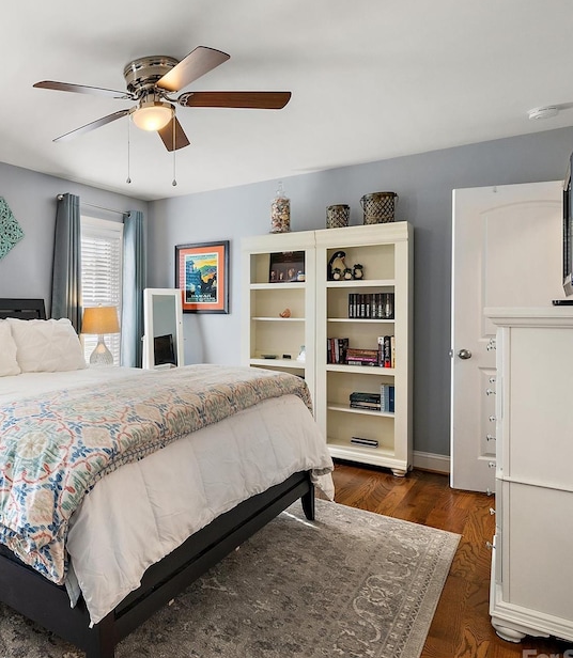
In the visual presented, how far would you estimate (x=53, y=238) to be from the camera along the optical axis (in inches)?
163

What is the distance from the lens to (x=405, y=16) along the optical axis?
1871 millimetres

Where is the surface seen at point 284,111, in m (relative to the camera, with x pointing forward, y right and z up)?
(2.78, -0.01, 1.35)

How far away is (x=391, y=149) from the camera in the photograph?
3.46 meters

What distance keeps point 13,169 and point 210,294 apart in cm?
202

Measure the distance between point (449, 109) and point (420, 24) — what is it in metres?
0.95

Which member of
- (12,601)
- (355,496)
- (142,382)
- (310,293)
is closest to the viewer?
(12,601)

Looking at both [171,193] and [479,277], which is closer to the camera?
[479,277]

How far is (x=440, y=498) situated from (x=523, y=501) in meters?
1.52

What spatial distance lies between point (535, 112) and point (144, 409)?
2850 millimetres

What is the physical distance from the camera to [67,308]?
4165 millimetres

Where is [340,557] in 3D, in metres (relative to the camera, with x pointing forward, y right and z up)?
(2.30, 0.27, -1.14)

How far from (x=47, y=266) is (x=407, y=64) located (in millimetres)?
3430

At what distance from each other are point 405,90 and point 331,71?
1.59 feet

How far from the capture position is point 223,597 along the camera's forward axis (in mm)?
1977

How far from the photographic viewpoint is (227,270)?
182 inches

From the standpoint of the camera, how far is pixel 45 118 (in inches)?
113

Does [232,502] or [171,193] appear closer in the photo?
[232,502]

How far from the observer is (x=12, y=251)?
12.6ft

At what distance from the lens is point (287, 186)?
4.22m

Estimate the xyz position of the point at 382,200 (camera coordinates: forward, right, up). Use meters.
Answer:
(3.50, 0.74, 1.00)

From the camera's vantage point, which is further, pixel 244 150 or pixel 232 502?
pixel 244 150

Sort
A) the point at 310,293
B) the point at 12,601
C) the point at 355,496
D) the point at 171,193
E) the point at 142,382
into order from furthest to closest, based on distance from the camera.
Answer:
1. the point at 171,193
2. the point at 310,293
3. the point at 355,496
4. the point at 142,382
5. the point at 12,601
